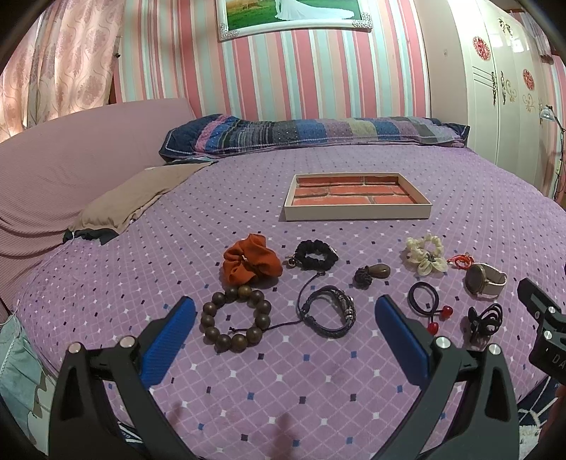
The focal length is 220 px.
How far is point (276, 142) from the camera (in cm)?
124.5
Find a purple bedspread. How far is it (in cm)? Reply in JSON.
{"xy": [299, 395], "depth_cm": 17.8}
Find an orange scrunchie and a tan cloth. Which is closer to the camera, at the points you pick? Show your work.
Orange scrunchie: pixel (248, 259), depth ≈ 29.7 cm
Tan cloth: pixel (122, 205), depth ≈ 64.7 cm
Comparison: 29.7 < 64.7
Answer: orange scrunchie
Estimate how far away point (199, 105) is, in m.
1.718
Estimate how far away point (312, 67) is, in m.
1.480
